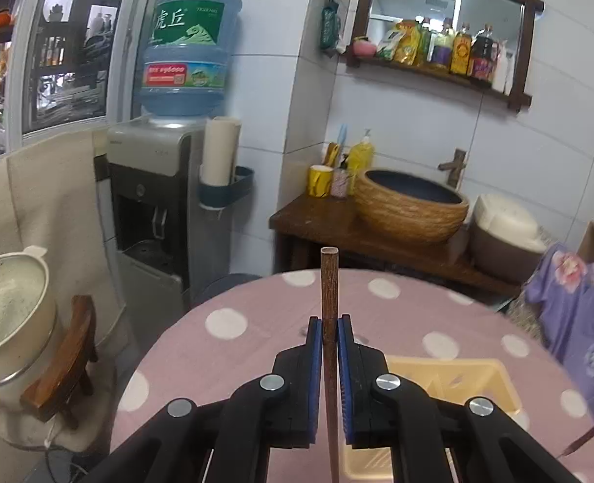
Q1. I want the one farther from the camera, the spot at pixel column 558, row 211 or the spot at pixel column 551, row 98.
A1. the spot at pixel column 558, row 211

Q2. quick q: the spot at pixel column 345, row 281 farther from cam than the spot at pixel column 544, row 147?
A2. no

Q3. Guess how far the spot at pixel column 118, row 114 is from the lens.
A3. 785 mm

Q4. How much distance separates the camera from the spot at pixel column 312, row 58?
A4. 816 mm

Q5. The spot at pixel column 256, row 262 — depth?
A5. 1060 mm

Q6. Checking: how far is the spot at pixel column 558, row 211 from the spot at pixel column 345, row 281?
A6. 1071 mm

